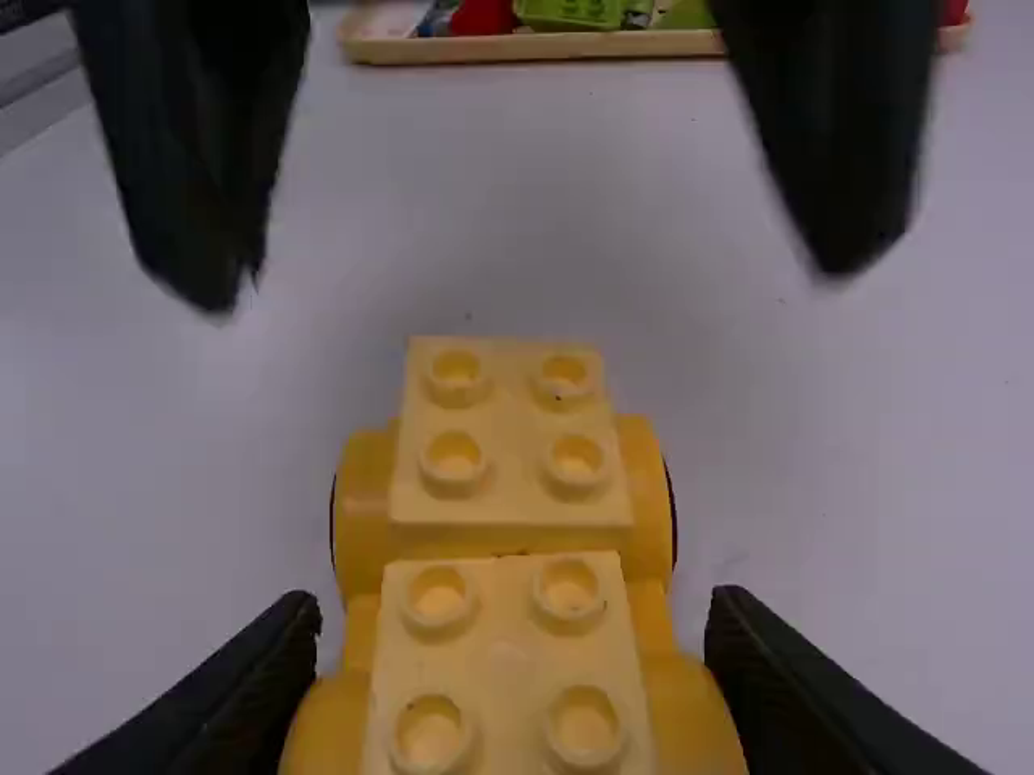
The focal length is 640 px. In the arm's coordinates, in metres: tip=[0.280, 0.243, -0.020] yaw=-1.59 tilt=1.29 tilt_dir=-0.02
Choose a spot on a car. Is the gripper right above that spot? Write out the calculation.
Car: pixel (509, 645)
Where the gripper would land: (523, 627)
Gap right in the picture ≈ -0.002 m
Gap up in the picture ≈ -0.011 m
Picture right, in the arm's axes = (cos(yaw), sin(yaw)) = (cos(-1.59), sin(-1.59)) = (-0.019, -1.000)
Picture up, in the arm's axes = (-sin(yaw), cos(yaw)) = (1.000, -0.019)
Move = gap right * picture right + gap up * picture up = -0.002 * (-0.019, -1.000) + (-0.011) * (1.000, -0.019) = (-0.011, 0.002) m
New position = tip + move = (0.280, 0.243) + (-0.011, 0.002) = (0.269, 0.245) m
Distance to move = sqrt((-0.011)^2 + 0.002^2) = 0.011 m
Lined up (within 0.02 m)? 0.011 < 0.02, so yes
